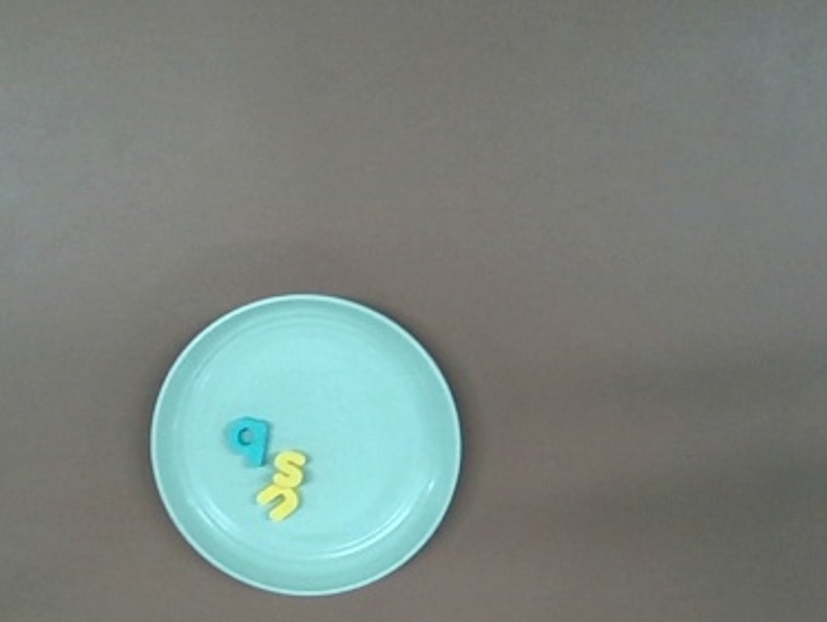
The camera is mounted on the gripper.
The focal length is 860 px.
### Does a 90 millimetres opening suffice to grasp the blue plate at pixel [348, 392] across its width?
no

